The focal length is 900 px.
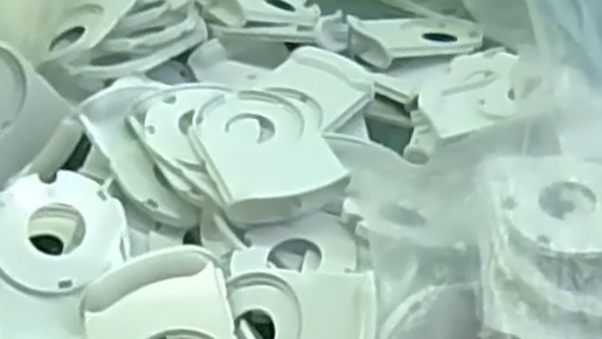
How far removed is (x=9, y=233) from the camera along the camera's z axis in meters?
0.401

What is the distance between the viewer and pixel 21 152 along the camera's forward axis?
0.481 m

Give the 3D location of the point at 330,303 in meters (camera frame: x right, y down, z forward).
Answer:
(0.012, 0.051, 0.354)

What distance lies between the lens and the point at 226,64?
544mm

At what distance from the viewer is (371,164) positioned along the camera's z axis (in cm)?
42.7

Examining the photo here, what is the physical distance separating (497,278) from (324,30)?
24.0 cm

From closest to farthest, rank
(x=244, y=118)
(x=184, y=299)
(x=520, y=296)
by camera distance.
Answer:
(x=520, y=296)
(x=184, y=299)
(x=244, y=118)

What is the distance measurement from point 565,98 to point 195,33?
233 mm

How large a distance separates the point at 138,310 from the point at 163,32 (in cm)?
18.5

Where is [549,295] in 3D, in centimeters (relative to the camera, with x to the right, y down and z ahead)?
(9.3, 4.7, 33.2)

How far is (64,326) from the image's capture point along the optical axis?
391 mm

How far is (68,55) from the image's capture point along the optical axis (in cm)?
50.4

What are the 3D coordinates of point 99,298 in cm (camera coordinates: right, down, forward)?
(-8.0, 5.2, 38.5)

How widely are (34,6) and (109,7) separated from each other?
0.047m

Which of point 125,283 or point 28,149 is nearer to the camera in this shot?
point 125,283

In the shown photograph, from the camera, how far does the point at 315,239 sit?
40.1cm

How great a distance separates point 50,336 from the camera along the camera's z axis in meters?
0.389

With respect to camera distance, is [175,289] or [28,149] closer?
[175,289]

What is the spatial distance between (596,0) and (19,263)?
0.923 ft

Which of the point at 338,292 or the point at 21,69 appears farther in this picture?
the point at 21,69

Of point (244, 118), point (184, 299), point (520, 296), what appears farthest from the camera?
point (244, 118)

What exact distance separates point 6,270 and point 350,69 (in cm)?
21.1

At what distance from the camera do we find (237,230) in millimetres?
411
